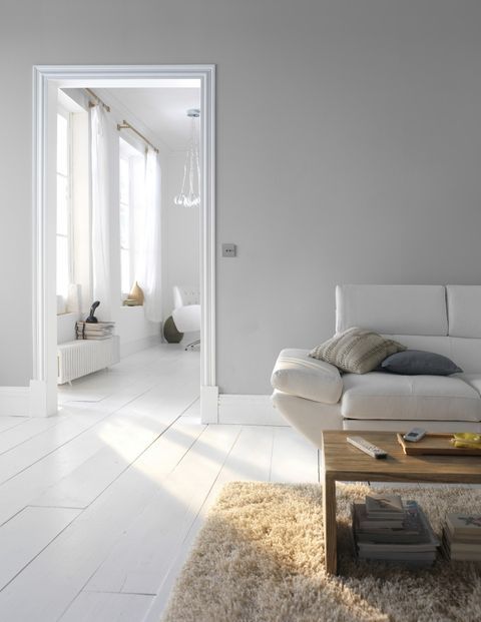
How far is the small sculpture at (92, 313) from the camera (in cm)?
577.7
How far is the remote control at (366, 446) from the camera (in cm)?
192.4
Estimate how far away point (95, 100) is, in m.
5.926
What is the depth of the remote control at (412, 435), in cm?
199.5
